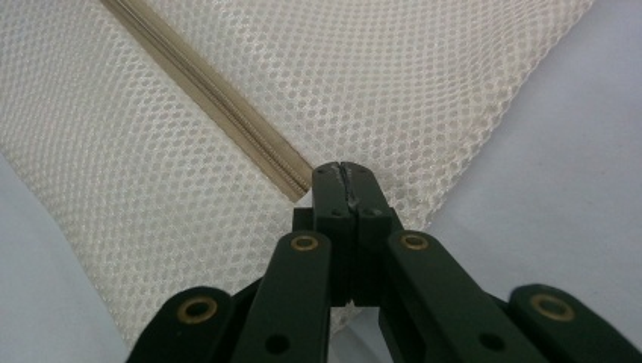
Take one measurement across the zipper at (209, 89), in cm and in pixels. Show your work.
True size ≈ 1.4 cm
Edges: (197, 102), (222, 77)
Size in the image = √((222 − 197)² + (102 − 77)²) = 35 px
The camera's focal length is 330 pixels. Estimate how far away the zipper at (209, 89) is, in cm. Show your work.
Depth = focal length × true size ÷ size in the image = 330 × 1.4 ÷ 35 = 13.2 cm
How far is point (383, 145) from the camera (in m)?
0.101
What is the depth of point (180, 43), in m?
0.135
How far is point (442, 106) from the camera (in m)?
0.104
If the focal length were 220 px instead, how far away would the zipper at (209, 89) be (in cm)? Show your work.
Depth = focal length × true size ÷ size in the image = 220 × 1.4 ÷ 35 = 8.8 cm
